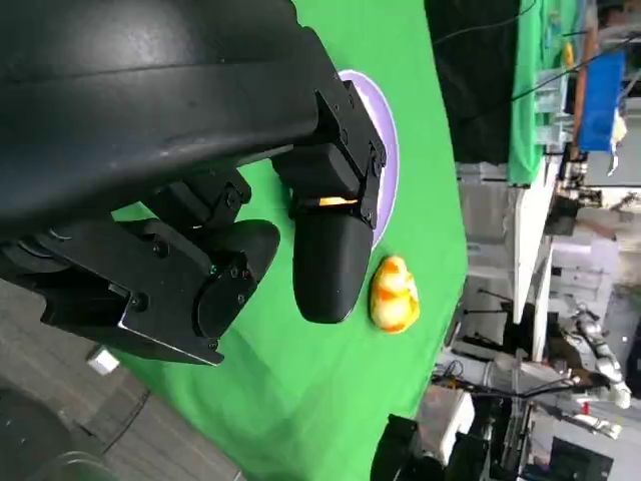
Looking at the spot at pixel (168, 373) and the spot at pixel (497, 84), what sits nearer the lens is the spot at pixel (168, 373).
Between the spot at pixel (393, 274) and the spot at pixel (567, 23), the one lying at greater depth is the spot at pixel (567, 23).
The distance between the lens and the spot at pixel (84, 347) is 920 mm.
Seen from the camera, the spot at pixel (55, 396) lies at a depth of 879 mm.
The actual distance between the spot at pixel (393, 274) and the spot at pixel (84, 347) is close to 802 mm.
